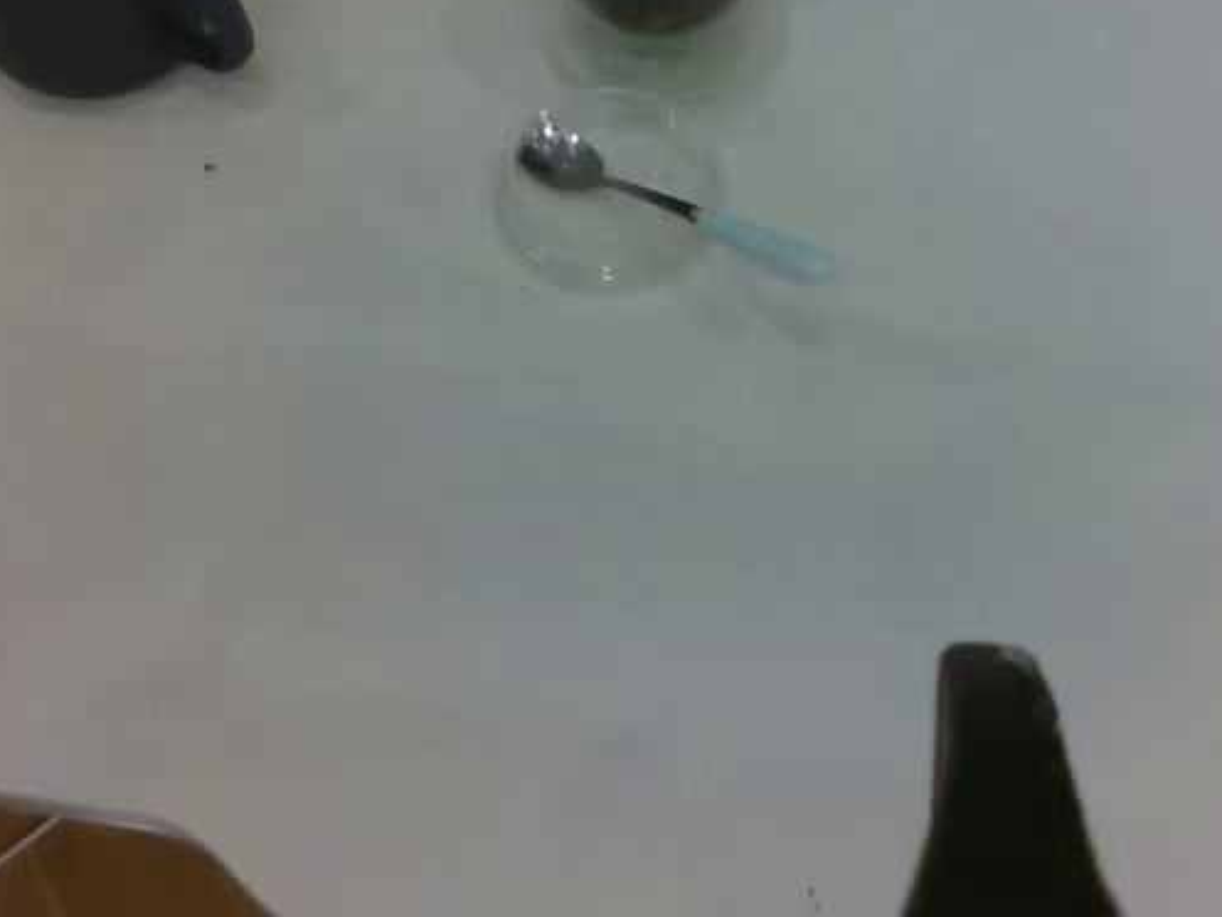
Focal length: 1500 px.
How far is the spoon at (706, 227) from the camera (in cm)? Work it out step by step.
Physical size ≈ 12.6 cm
Endpoints: (524, 136), (817, 283)
Size in pixels = √((817 - 524)² + (283 - 136)²) = 328 px
Distance from the camera = focal length × physical size / size in pixels = 1500 × 12.6 / 328 = 57.6 cm
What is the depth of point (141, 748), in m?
0.45
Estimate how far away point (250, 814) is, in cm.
44.2
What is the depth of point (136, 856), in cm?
43.7
